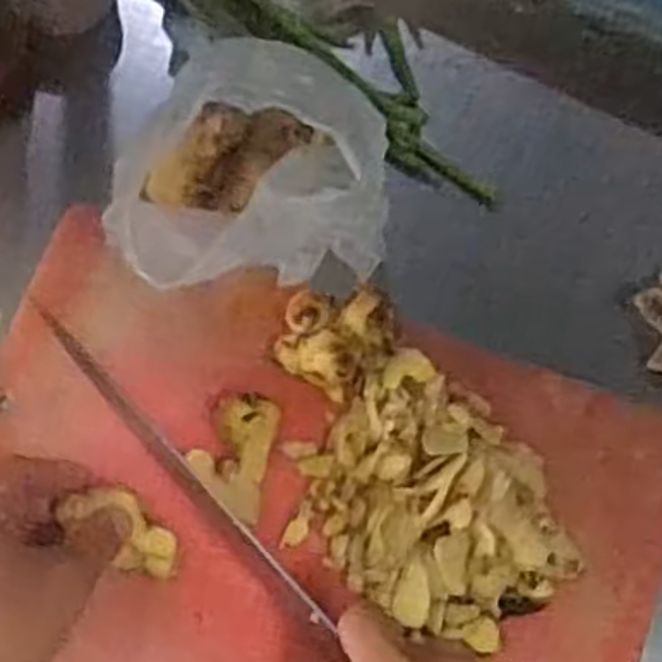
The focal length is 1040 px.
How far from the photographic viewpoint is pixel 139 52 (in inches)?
24.72

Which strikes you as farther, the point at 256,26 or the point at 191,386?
the point at 256,26

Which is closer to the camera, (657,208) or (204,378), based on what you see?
(204,378)

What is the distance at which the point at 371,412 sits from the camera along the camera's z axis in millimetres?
537

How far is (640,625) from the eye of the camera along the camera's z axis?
511 mm

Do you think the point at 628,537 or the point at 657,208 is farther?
the point at 657,208

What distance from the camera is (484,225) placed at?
2.016 feet

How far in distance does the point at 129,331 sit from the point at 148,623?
15.6cm

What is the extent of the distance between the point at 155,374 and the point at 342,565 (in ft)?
0.461

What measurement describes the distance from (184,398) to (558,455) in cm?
19.8

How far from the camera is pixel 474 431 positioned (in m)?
0.541

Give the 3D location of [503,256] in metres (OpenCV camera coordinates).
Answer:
(0.098, -0.041, 0.618)

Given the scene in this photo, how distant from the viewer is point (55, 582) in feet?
1.341

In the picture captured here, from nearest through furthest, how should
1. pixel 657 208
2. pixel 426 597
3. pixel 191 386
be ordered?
1. pixel 426 597
2. pixel 191 386
3. pixel 657 208

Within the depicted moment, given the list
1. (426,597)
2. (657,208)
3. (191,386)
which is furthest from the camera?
(657,208)

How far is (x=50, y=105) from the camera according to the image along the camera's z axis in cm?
60.3

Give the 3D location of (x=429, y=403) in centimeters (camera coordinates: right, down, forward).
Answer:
(5.0, 3.8, 53.6)

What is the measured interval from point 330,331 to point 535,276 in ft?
0.474

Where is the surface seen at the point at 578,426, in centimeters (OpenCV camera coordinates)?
(12.9, 5.1, 55.6)

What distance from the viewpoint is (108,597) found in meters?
0.497

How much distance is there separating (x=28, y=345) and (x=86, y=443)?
0.063 metres

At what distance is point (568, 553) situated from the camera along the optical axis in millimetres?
524

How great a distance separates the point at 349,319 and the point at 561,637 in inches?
7.48
